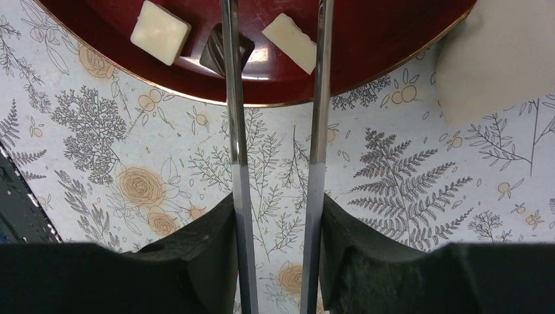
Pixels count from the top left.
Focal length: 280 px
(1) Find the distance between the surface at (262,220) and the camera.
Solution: Around 24.6 cm.
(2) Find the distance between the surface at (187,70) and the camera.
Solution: Around 18.2 cm.
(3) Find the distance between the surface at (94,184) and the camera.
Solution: Around 24.5 cm.
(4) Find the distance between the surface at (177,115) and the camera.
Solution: Around 20.9 cm.
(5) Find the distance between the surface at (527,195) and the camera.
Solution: Around 21.2 cm.
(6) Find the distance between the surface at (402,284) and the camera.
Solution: Around 4.7 cm.
